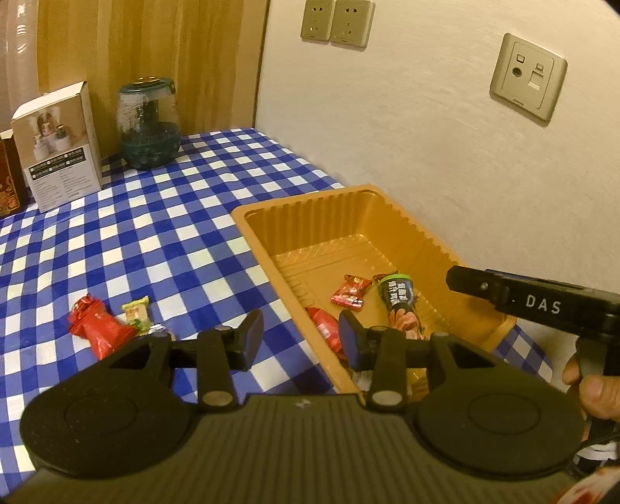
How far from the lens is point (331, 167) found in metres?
0.540

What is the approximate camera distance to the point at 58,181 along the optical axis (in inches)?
13.78

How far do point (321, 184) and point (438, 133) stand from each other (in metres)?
0.232

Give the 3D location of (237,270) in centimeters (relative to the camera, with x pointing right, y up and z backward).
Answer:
(-7.7, -3.0, -33.7)

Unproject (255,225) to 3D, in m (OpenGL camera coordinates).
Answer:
(-0.053, 0.023, -0.327)

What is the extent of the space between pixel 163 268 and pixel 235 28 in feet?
1.776

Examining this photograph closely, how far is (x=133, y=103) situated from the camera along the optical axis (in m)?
0.389

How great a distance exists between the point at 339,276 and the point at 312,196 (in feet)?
0.342

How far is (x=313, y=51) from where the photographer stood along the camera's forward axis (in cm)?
46.7

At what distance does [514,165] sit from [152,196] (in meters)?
0.526

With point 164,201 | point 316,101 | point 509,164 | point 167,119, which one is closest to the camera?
point 509,164

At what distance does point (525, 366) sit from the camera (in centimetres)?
26.3

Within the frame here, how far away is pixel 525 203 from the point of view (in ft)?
0.905

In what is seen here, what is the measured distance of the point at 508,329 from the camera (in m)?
0.227

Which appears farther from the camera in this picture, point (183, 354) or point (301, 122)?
point (301, 122)

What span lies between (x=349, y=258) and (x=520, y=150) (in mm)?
267

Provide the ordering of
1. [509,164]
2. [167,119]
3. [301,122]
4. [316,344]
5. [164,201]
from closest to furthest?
[316,344], [509,164], [164,201], [167,119], [301,122]

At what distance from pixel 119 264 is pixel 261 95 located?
0.532m

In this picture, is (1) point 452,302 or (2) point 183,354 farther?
(1) point 452,302

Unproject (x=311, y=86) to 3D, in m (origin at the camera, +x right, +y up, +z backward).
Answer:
(0.019, 0.311, -0.506)

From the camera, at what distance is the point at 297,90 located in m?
0.542

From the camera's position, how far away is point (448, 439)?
0.141 feet

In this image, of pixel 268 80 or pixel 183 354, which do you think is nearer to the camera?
pixel 183 354
